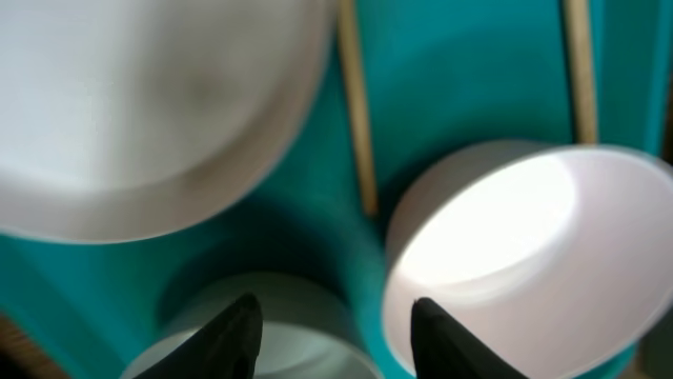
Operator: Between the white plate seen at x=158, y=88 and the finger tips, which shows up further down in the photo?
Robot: the finger tips
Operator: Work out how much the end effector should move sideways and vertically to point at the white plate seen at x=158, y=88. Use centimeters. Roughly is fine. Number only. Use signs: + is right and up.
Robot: [-7, 5]
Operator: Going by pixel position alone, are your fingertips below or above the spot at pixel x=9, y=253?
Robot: below
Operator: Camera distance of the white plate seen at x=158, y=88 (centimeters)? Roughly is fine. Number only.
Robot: 13
